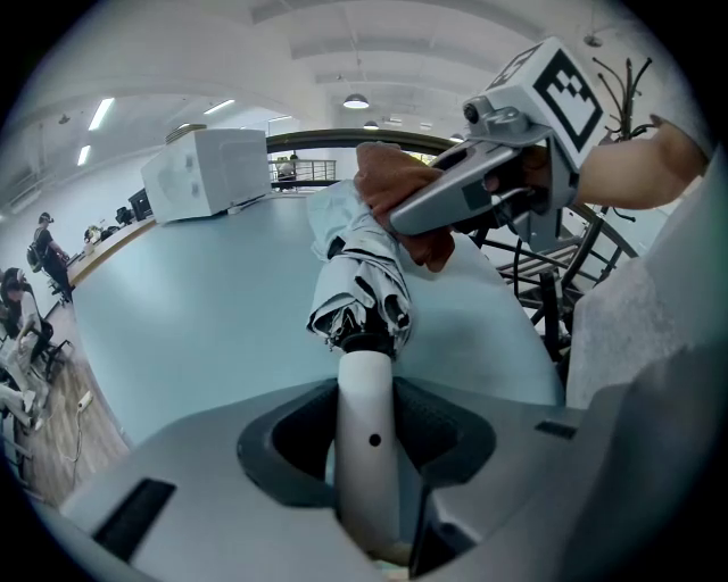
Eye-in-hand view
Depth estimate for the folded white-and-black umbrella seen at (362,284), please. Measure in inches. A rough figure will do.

4 in

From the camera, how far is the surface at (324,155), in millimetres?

3957 mm

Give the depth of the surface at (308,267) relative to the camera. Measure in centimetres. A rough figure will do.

21 cm

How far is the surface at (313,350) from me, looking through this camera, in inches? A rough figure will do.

5 in

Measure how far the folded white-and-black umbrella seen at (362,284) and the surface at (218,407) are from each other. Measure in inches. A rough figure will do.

5 in

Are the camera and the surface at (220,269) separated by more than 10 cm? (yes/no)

yes

